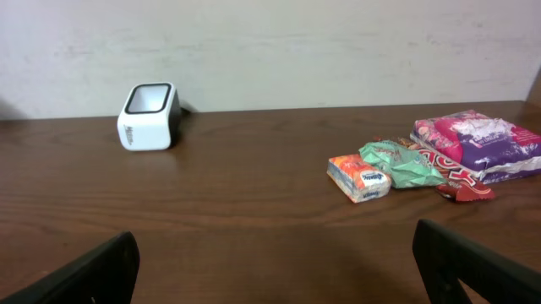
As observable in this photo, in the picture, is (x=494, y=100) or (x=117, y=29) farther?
(x=494, y=100)

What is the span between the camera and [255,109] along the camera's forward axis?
61.1 cm

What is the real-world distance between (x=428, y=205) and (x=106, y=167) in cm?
47.2

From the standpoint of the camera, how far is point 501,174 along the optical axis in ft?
1.161

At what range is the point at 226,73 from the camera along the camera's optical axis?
0.571 m

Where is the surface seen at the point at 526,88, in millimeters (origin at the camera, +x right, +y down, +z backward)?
(550, -134, -579)

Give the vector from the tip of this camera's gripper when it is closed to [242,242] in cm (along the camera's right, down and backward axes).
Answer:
(-2.8, 6.7, -20.7)

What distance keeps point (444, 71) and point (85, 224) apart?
2.239 ft

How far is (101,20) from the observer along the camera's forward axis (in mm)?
522

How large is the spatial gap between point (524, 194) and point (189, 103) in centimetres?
58.5

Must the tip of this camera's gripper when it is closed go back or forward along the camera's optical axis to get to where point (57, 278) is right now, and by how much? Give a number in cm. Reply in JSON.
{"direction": "back", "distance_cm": 3.1}

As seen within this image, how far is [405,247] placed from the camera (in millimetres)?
287

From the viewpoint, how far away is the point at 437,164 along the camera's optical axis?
0.365 m

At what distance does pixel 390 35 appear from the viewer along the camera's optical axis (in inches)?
20.84

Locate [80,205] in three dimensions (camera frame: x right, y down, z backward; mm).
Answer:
(-252, 74, -365)

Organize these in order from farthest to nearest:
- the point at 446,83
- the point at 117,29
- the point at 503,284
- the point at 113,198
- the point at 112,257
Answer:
1. the point at 446,83
2. the point at 117,29
3. the point at 113,198
4. the point at 112,257
5. the point at 503,284

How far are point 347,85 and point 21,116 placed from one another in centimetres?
74.0

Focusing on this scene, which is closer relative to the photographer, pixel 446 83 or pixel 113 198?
pixel 113 198

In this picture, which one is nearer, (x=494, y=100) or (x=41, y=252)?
(x=41, y=252)

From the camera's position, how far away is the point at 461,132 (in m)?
0.376

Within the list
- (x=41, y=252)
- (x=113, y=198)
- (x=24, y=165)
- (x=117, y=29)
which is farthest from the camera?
(x=117, y=29)

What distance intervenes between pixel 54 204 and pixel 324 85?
50.7 cm

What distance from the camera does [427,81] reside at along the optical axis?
574mm

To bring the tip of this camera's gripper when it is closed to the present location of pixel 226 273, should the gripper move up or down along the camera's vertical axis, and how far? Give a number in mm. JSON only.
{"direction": "down", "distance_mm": 86}

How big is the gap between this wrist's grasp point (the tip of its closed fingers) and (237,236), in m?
0.226

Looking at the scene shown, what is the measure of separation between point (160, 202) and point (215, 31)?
0.344 metres

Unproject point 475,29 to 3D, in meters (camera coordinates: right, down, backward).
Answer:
(0.399, -0.234, -0.522)
